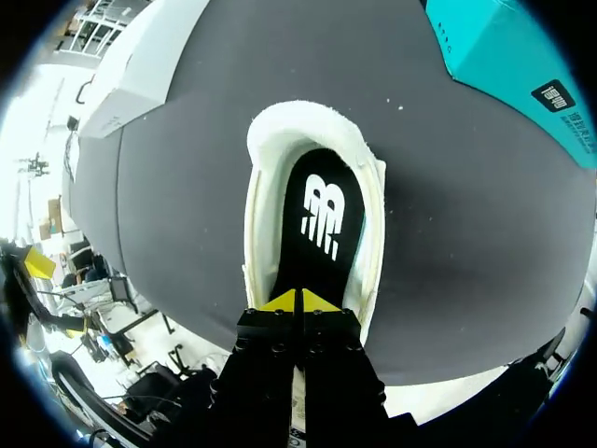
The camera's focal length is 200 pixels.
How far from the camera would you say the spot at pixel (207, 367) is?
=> I'd estimate 1.422 metres.
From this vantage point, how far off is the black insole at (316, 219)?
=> 0.140 metres from the camera.
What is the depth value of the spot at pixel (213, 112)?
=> 0.200 metres from the camera.
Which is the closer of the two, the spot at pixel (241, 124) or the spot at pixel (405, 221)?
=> The spot at pixel (405, 221) is closest.
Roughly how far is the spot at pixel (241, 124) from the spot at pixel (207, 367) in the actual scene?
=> Around 2.195 metres, point to point.
